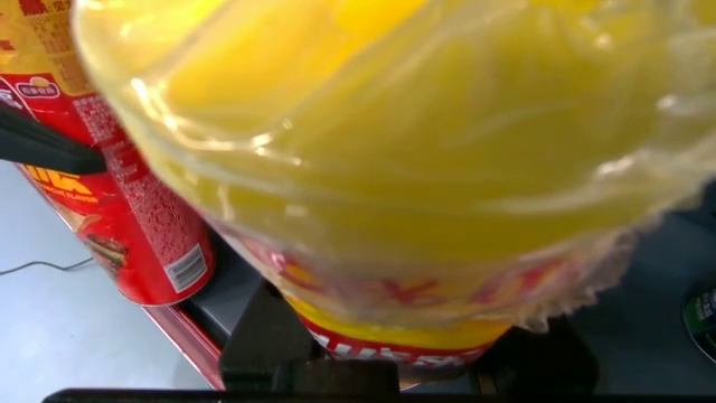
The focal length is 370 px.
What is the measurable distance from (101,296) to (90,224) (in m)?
1.308

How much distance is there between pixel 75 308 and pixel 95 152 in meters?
1.393

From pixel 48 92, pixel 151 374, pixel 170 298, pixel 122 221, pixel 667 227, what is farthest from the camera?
pixel 151 374

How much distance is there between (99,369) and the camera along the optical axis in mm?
1106

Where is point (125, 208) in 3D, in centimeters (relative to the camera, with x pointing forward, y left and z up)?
(16.7, 10.4, -0.1)

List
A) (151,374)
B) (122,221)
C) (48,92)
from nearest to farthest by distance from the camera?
(48,92), (122,221), (151,374)

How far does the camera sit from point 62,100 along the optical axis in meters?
0.125

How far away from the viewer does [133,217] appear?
0.172 meters

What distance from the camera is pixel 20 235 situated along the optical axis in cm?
136.7

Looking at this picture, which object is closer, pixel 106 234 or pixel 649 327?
pixel 106 234

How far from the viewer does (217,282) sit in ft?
0.856

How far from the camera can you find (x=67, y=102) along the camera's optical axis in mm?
126

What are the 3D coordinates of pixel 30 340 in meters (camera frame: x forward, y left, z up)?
(1.166, 1.024, -0.422)

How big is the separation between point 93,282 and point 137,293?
1.300 meters

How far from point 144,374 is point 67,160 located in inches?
47.10

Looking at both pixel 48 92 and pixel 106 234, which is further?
pixel 106 234

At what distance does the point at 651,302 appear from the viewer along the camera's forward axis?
0.247 m

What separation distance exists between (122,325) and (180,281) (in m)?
1.182

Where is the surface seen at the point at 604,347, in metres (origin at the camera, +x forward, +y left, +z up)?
(0.231, -0.155, -0.088)

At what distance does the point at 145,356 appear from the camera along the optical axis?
3.633ft

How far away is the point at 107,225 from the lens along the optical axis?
17.0 cm

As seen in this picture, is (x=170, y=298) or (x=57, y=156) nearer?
(x=57, y=156)

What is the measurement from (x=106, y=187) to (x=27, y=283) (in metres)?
1.535
